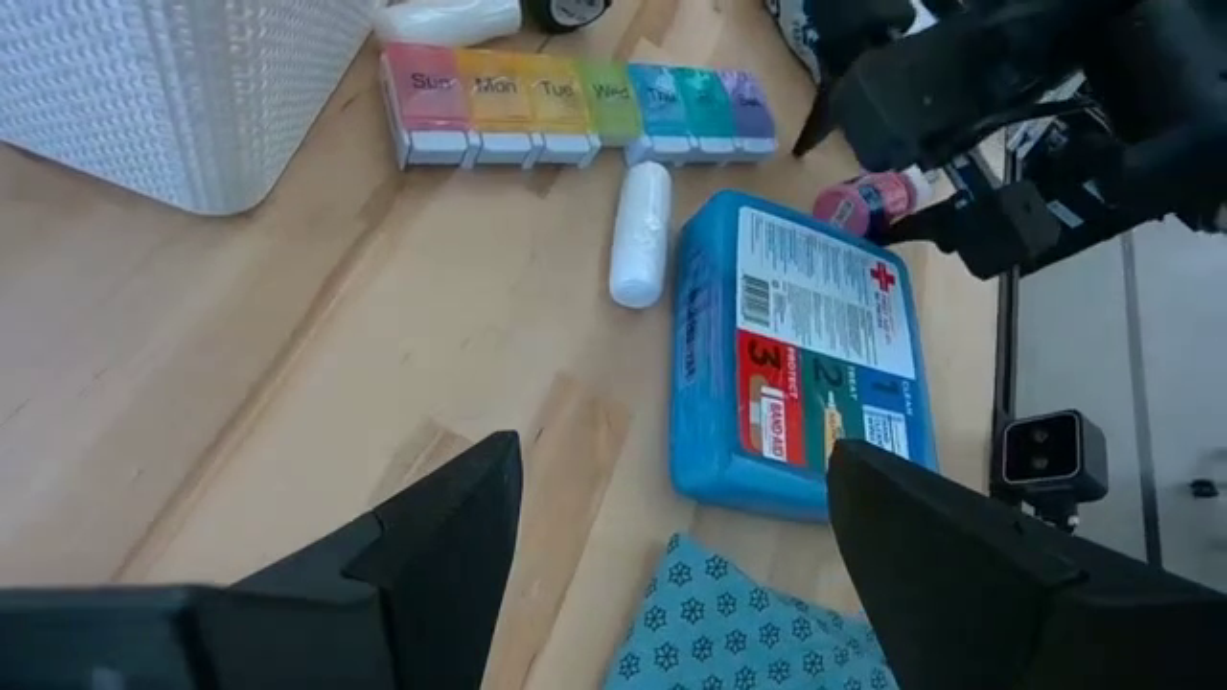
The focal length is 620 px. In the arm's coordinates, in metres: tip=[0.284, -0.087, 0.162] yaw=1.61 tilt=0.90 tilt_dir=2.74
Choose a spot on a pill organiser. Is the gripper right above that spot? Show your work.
Pill organiser: pixel (487, 106)
Spot straight below the gripper: (451, 559)
Error right in the image: about -0.013 m (as if seen from straight overhead; perspective puts the point's pixel right of the landing spot)
Error up in the image: about 0.200 m
Image right, in the arm's axes = (cos(yaw), sin(yaw)) = (cos(1.61), sin(1.61)) = (-0.039, 0.999)
Image up, in the arm's axes = (-sin(yaw), cos(yaw)) = (-0.999, -0.039)
Move = error right * image right + error up * image up = -0.013 * (-0.039, 0.999) + 0.200 * (-0.999, -0.039) = (-0.199, -0.021) m
Goal = tip + move = (0.284, -0.087) + (-0.199, -0.021) = (0.085, -0.108) m
Length of the move = sqrt((-0.199)^2 + (-0.021)^2) = 0.200 m
Lined up (within 0.02 m)? 0.200 >= 0.02, so no
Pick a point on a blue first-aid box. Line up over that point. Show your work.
Blue first-aid box: pixel (798, 363)
Spot straight below the gripper: (451, 559)
Error right in the image: about 0.140 m
Error up in the image: about 0.091 m
Image right, in the arm's axes = (cos(yaw), sin(yaw)) = (cos(1.61), sin(1.61)) = (-0.039, 0.999)
Image up, in the arm's axes = (-sin(yaw), cos(yaw)) = (-0.999, -0.039)
Move = error right * image right + error up * image up = 0.140 * (-0.039, 0.999) + 0.091 * (-0.999, -0.039) = (-0.096, 0.136) m
Goal = tip + move = (0.284, -0.087) + (-0.096, 0.136) = (0.188, 0.049) m
Length of the move = sqrt((-0.096)^2 + 0.136^2) = 0.166 m
Lined up to begin with (within 0.02 m)? 0.166 >= 0.02, so no
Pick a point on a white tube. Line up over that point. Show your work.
White tube: pixel (645, 207)
Spot straight below the gripper: (451, 559)
Error right in the image: about 0.071 m
Error up in the image: about 0.171 m
Image right, in the arm's axes = (cos(yaw), sin(yaw)) = (cos(1.61), sin(1.61)) = (-0.039, 0.999)
Image up, in the arm's axes = (-sin(yaw), cos(yaw)) = (-0.999, -0.039)
Move = error right * image right + error up * image up = 0.071 * (-0.039, 0.999) + 0.171 * (-0.999, -0.039) = (-0.174, 0.064) m
Goal = tip + move = (0.284, -0.087) + (-0.174, 0.064) = (0.110, -0.023) m
Length of the move = sqrt((-0.174)^2 + 0.064^2) = 0.185 m
Lined up to begin with (within 0.02 m)? 0.185 >= 0.02, so no
